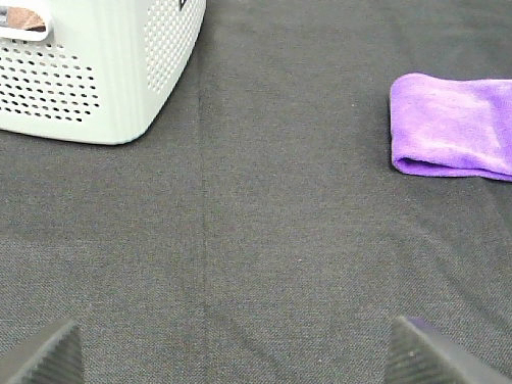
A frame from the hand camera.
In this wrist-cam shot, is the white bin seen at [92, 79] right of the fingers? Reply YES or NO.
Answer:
NO
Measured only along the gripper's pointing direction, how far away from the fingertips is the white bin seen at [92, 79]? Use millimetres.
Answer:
370
